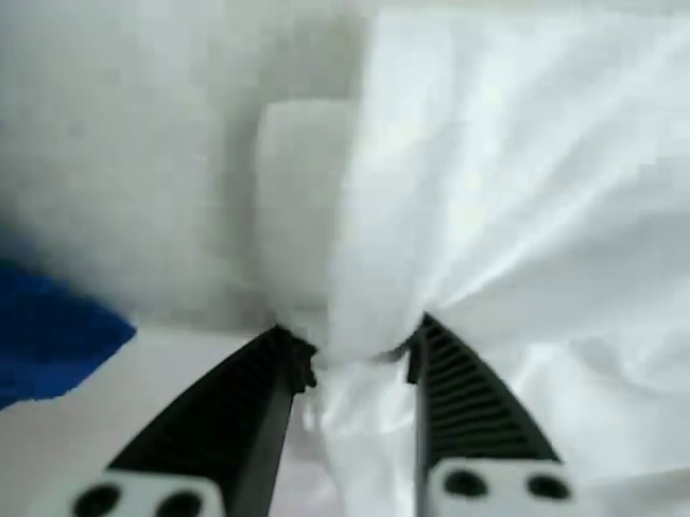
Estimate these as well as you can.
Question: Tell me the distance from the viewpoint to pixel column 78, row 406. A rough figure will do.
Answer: 5 in.

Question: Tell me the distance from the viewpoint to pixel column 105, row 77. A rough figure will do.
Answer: 3 in.

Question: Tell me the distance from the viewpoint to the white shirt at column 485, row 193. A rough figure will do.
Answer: 5 in.

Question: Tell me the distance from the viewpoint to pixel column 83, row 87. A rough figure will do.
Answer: 3 in.

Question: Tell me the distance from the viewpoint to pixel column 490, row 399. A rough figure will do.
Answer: 4 in.

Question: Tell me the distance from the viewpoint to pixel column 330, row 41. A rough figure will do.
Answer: 3 in.

